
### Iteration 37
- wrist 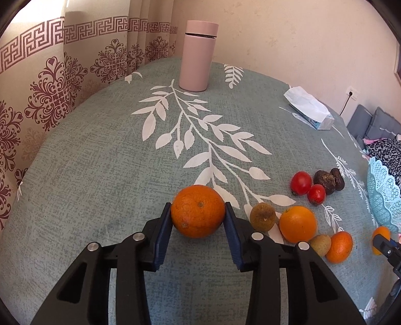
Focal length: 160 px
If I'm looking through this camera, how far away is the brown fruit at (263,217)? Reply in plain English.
Seen from the camera, the brown fruit at (263,217) lies at a depth of 123 mm.

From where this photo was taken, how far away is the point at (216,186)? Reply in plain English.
Relative to the camera, the point at (216,186) sits at a depth of 161 mm.


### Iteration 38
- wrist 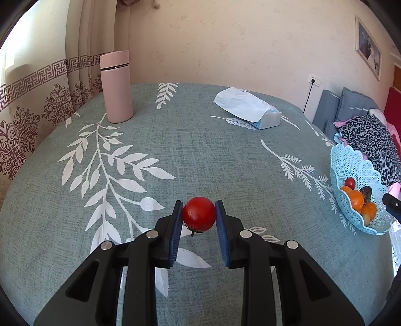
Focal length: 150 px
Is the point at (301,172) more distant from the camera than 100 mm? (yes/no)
Yes

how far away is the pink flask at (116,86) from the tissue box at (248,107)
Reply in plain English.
Taking depth into account, the tissue box at (248,107) and the pink flask at (116,86) are 283 mm apart.

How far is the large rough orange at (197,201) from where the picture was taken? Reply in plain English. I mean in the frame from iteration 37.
Along the camera's viewing axis, the large rough orange at (197,201) is 101 mm out.

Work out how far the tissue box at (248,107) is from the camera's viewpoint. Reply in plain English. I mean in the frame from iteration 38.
The z-distance from the camera to the tissue box at (248,107) is 309 mm.


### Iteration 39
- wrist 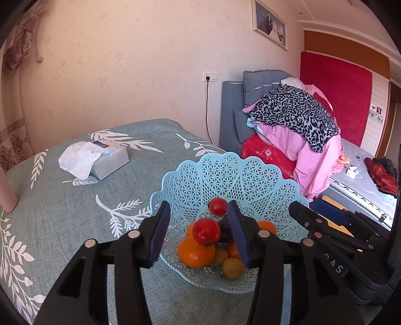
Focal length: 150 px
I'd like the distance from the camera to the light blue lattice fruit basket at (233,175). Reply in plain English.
The picture puts the light blue lattice fruit basket at (233,175) at a depth of 264 mm.

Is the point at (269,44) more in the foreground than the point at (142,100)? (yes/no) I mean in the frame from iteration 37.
No

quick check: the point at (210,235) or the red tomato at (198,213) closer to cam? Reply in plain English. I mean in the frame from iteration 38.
The nearer to the camera, of the point at (210,235) and the red tomato at (198,213), is the red tomato at (198,213).

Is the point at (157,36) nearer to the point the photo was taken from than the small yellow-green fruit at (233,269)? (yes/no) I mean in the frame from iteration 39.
No

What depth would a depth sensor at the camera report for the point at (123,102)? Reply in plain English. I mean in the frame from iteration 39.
From the lens, the point at (123,102) is about 908 mm away.

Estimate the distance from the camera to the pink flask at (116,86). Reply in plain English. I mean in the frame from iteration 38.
Along the camera's viewing axis, the pink flask at (116,86) is 251 mm out.

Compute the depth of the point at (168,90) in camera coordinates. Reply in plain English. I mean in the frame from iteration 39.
Measured from the camera, the point at (168,90) is 1076 mm away.

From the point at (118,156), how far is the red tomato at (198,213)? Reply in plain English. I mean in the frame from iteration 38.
The point at (118,156) and the red tomato at (198,213) are 177 mm apart.

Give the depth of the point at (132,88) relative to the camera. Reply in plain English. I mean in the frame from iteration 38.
Along the camera's viewing axis, the point at (132,88) is 421 mm out.

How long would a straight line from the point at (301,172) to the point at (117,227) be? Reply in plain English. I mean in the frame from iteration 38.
A string stretched from the point at (301,172) to the point at (117,227) would measure 295 mm.

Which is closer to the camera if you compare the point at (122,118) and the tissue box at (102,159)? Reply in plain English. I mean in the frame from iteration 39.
Between the point at (122,118) and the tissue box at (102,159), the lens is nearest to the tissue box at (102,159).

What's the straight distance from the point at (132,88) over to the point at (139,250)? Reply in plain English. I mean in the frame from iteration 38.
The Euclidean distance from the point at (132,88) to the point at (139,250) measures 497 mm.

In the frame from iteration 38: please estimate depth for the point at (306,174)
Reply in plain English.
Measured from the camera, the point at (306,174) is 234 mm away.

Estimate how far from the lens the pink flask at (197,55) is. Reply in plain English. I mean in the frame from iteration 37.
Along the camera's viewing axis, the pink flask at (197,55) is 257 mm out.

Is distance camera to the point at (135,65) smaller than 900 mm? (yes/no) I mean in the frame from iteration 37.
Yes

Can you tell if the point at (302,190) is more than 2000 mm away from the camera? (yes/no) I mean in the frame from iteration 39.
No

